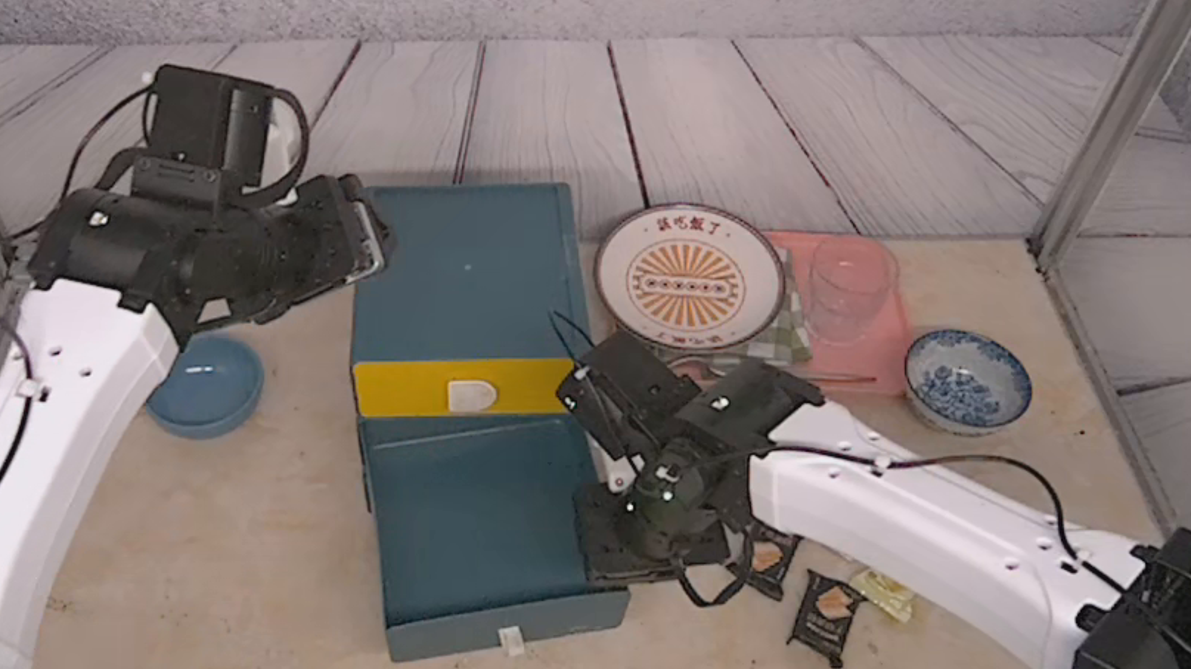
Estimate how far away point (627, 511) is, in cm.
73.9
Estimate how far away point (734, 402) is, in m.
0.62
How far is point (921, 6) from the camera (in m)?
1.05
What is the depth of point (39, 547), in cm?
47.5
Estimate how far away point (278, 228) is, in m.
0.66
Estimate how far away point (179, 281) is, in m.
0.54
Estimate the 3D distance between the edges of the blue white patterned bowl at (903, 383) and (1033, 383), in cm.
11.5
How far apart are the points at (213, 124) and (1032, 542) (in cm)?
44.5
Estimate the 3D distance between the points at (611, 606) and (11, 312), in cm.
71.7
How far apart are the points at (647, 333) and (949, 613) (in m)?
0.61
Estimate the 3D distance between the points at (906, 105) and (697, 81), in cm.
22.3
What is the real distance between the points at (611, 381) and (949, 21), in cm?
63.0
